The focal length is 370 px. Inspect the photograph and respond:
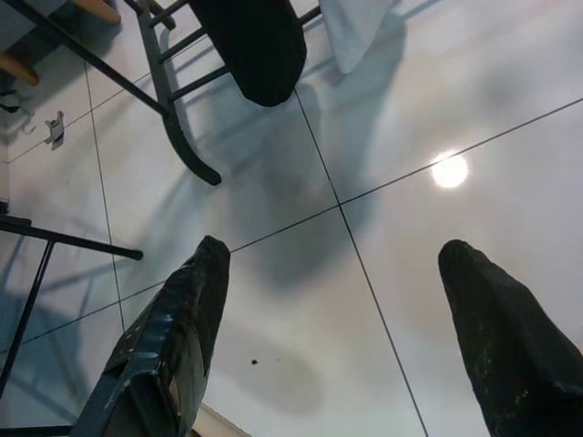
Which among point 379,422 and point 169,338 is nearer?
point 169,338

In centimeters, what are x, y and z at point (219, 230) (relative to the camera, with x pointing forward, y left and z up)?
(77.6, 15.6, -2.8)

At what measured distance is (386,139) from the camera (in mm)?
677

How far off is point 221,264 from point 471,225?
58.1cm

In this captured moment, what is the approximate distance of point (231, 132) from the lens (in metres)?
0.826

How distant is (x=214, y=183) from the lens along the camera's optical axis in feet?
2.640

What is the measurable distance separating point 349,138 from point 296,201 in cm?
15.8

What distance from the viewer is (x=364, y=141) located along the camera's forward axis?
0.693 metres

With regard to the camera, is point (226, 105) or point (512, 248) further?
point (226, 105)

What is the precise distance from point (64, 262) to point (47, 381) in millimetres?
285

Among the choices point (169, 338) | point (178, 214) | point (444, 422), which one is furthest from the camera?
point (178, 214)

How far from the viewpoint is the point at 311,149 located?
734mm

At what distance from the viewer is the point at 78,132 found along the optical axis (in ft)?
3.364

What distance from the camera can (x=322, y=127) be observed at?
2.422ft

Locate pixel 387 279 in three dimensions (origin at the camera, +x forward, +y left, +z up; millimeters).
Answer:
(624, -159, -105)

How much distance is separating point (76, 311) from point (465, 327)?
3.257ft

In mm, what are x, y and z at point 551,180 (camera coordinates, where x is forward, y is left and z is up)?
(561, -396, 56)

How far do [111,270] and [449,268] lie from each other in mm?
909

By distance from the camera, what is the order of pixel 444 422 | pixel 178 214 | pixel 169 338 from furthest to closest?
pixel 178 214
pixel 444 422
pixel 169 338

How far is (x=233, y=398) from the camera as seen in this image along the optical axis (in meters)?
0.682

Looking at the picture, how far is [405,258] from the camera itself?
0.620 m

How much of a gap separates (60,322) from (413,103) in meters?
0.940

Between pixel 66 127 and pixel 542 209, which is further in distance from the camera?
pixel 66 127
